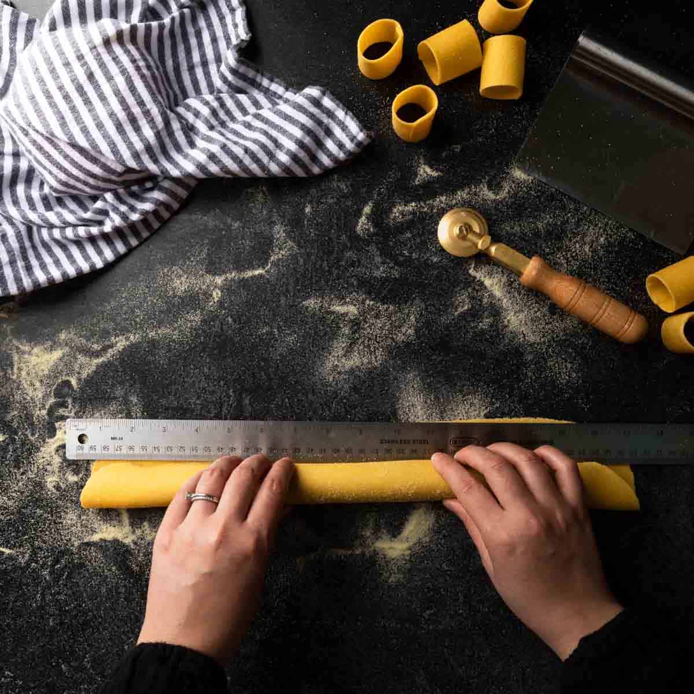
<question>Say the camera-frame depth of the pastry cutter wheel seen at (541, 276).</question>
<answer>28.9 in</answer>
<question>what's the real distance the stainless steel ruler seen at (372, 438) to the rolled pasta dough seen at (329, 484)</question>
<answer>2.1 in</answer>
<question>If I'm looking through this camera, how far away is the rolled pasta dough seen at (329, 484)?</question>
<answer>28.4 in</answer>
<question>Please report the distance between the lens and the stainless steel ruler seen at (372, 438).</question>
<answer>29.3 in</answer>
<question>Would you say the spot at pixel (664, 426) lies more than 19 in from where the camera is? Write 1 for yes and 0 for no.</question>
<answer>1</answer>
